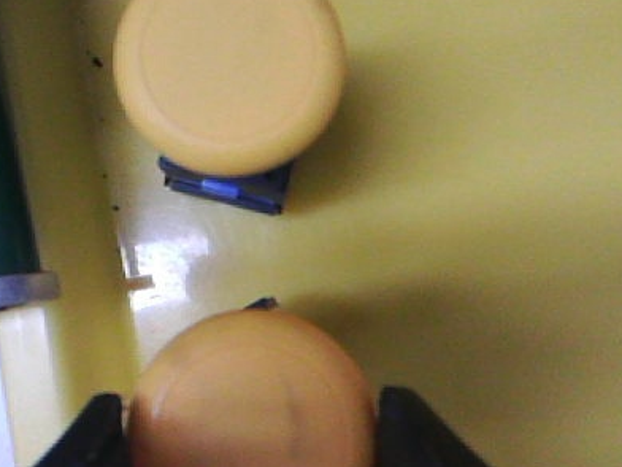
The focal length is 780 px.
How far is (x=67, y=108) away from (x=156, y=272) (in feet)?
0.155

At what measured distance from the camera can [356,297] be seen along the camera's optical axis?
0.206 m

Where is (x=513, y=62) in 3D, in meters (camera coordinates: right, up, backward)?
(0.054, 0.045, -0.215)

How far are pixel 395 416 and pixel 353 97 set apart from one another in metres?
0.122

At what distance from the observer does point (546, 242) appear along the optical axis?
0.211 meters

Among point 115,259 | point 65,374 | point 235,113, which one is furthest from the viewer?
point 115,259

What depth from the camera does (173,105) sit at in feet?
0.429

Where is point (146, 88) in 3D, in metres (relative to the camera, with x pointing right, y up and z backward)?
(-0.028, 0.025, -0.132)

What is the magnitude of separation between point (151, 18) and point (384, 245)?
0.098 m

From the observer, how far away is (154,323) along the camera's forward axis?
201 mm

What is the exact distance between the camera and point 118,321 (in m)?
0.197

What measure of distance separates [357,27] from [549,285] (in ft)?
0.278

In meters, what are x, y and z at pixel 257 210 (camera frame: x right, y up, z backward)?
(-0.013, 0.006, -0.197)

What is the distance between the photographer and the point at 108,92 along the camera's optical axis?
8.09 inches

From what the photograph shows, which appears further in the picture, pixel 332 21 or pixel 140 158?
pixel 140 158

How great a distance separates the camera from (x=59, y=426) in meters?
0.169

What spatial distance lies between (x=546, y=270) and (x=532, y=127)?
0.038 metres

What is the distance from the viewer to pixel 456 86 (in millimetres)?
213

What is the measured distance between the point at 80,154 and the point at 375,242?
79mm

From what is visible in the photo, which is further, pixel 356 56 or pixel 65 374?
pixel 356 56

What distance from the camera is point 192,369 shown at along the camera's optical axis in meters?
0.108

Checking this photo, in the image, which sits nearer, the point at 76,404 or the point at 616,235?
the point at 76,404

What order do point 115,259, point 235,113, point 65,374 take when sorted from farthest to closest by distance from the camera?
point 115,259 > point 65,374 > point 235,113
